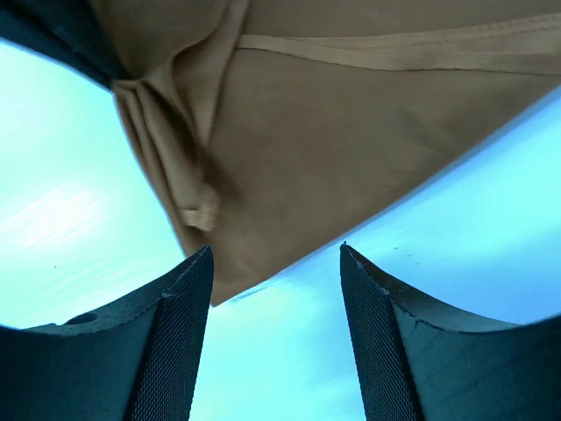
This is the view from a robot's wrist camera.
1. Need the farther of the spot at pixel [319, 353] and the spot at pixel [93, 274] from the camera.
The spot at pixel [93, 274]
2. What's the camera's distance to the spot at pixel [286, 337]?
20.7 centimetres
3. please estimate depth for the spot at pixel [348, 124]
18.8 centimetres
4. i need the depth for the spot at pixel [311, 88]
19.1 centimetres
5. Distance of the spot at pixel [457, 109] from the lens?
17.4 centimetres
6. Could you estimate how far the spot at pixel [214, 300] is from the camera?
21.5 centimetres
